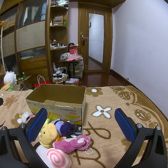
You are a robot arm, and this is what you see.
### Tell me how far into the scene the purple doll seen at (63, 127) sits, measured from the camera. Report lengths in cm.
approx. 23.1 centimetres

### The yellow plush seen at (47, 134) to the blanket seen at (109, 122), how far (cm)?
approx. 24.4 centimetres

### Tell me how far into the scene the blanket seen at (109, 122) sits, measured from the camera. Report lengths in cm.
approx. 29.5 centimetres

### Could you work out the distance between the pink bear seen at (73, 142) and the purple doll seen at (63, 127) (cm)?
approx. 7.0 centimetres

